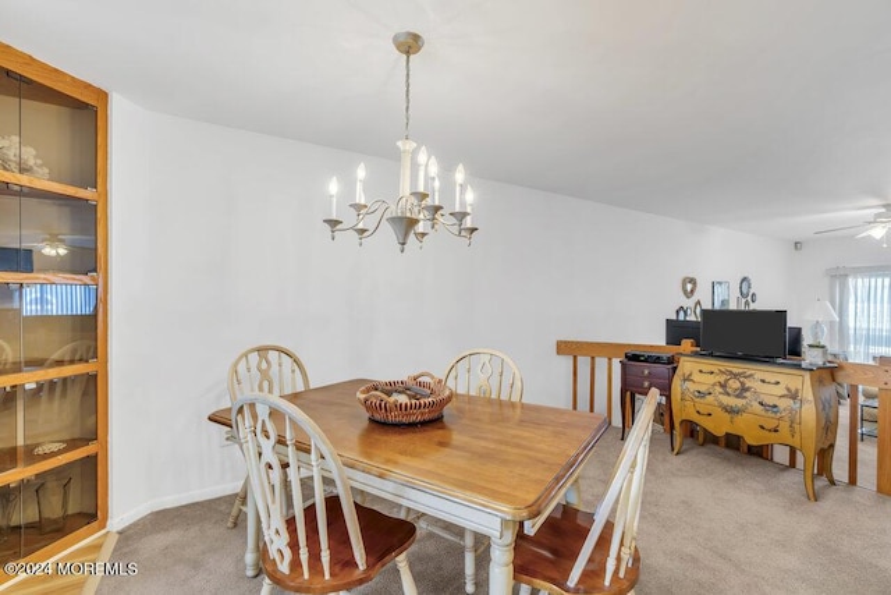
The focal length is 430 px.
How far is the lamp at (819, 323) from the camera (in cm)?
315.8
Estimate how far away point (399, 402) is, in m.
1.673
